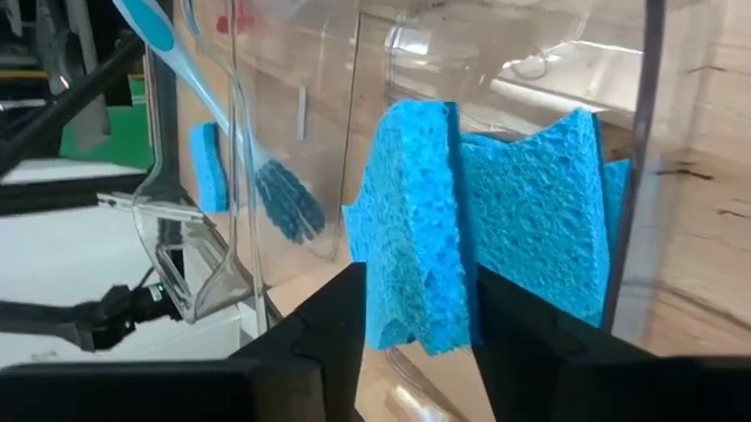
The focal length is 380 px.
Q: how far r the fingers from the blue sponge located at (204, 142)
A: 40.3 centimeters in a straight line.
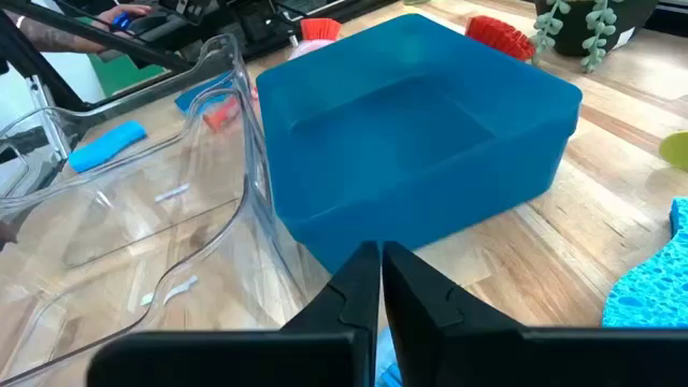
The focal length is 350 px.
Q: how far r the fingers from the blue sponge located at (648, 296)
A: 14.4 centimeters in a straight line.
